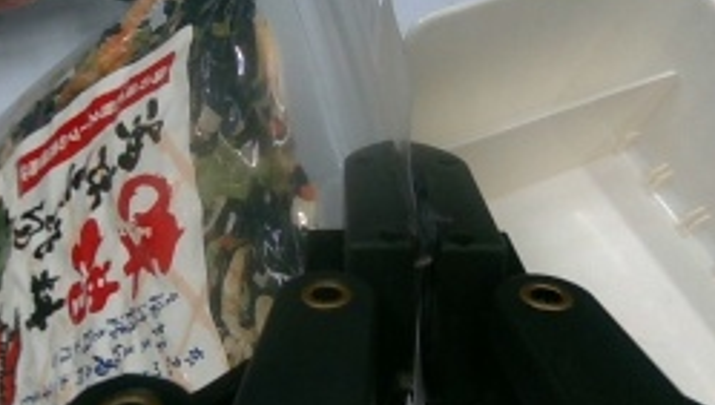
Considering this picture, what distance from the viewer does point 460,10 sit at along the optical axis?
0.24 metres

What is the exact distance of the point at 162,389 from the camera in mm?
61

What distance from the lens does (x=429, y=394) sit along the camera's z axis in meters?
0.09

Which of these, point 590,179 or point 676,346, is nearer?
point 676,346

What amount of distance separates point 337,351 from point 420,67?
7.96 inches

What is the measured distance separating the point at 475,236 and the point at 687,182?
0.803ft

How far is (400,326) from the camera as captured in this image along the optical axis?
0.08m

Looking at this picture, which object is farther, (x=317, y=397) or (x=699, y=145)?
(x=699, y=145)

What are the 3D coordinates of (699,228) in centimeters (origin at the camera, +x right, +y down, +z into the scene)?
(15.4, 1.1, 28.6)

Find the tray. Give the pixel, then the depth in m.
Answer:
[647, 156], 0.302 m

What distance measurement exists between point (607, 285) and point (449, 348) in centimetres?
22.0

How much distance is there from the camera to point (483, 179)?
27.7 centimetres

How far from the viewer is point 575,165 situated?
306 mm

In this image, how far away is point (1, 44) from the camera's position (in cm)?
33.2

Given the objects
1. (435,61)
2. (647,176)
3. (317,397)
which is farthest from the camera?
(647,176)

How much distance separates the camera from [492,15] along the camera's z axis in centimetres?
24.8

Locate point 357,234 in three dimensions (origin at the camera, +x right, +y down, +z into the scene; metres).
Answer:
(0.000, 0.004, 0.083)

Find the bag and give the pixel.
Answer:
[351, 41]

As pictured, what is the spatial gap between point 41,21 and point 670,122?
33.2 centimetres
